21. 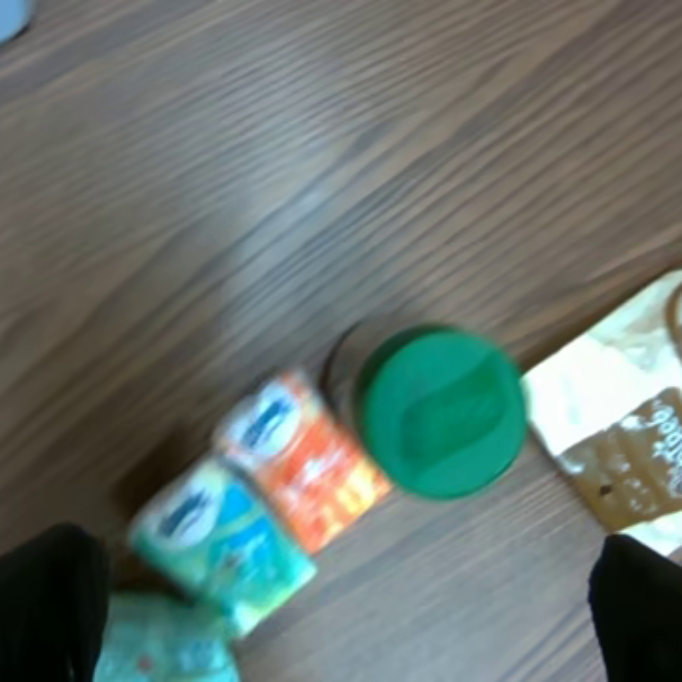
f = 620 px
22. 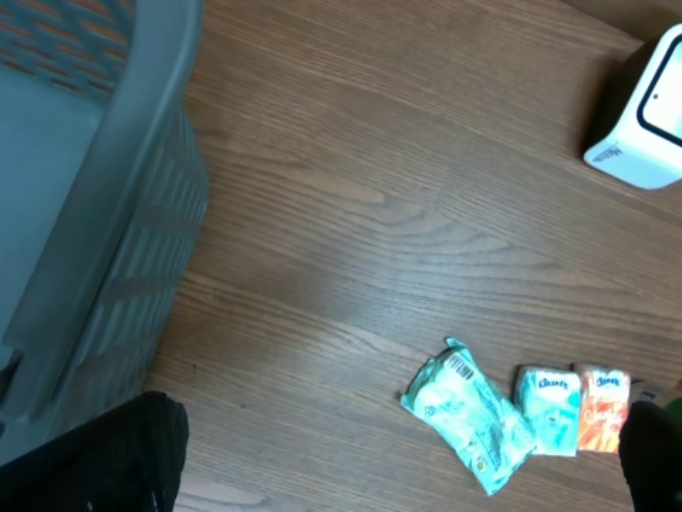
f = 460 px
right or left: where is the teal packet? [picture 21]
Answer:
left
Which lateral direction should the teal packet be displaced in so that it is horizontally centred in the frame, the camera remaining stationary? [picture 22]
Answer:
left
